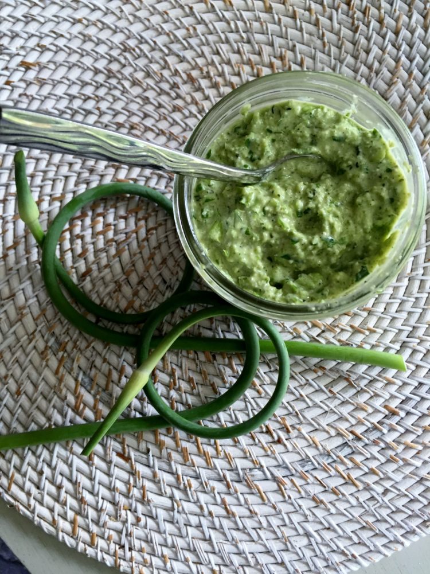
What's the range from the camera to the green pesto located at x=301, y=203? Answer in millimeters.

342mm

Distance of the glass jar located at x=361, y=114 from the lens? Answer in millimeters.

371mm

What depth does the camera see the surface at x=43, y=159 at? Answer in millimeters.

390mm

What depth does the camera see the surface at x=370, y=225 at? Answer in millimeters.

343mm

